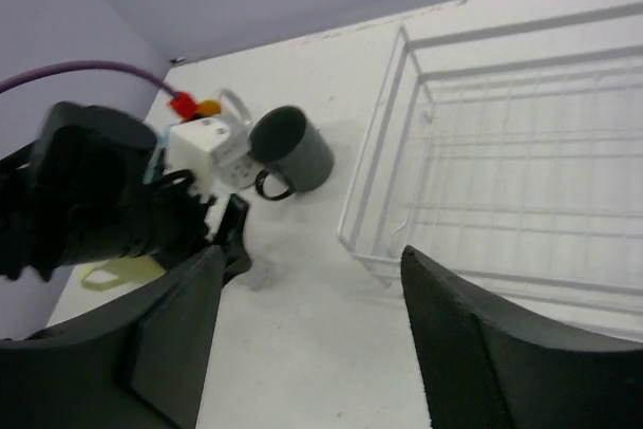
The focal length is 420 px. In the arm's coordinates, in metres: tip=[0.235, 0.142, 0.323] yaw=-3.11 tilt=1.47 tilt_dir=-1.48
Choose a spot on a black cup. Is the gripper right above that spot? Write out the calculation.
Black cup: pixel (291, 151)
Going straight down, the gripper lands at: (467, 381)
Offset right in the picture ≈ -0.139 m
Offset up in the picture ≈ 0.255 m
Picture right, in the arm's axes = (cos(yaw), sin(yaw)) = (cos(-3.11), sin(-3.11)) = (-1.000, -0.032)
Picture up, in the arm's axes = (-sin(yaw), cos(yaw)) = (0.032, -1.000)
Move = offset right × picture right + offset up × picture up = -0.139 × (-1.000, -0.032) + 0.255 × (0.032, -1.000) = (0.147, -0.251) m
Target = tip + move = (0.235, 0.142) + (0.147, -0.251) = (0.382, -0.109) m
Distance to move = √(0.147² + (-0.251)²) = 0.291 m
Lined up (within 0.02 m)? 0.291 ≥ 0.02, so no
